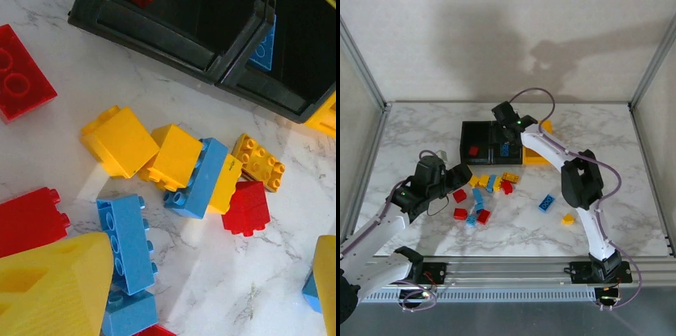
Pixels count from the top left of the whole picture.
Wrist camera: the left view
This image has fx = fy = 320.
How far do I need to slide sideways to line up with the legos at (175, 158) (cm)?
left: 2.9
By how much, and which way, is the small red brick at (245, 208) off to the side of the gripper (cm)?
right: 2.7
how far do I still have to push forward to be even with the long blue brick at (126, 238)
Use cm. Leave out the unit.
8.2
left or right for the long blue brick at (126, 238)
left
